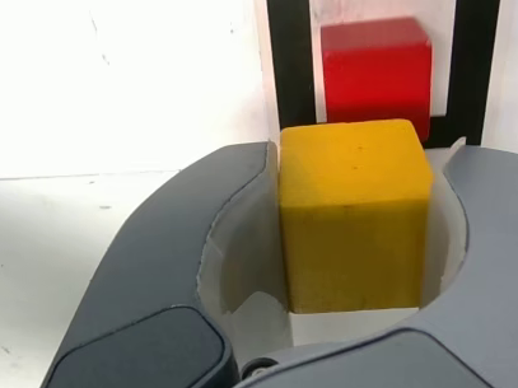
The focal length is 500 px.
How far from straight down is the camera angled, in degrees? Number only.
33
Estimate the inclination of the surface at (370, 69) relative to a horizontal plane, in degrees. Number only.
1
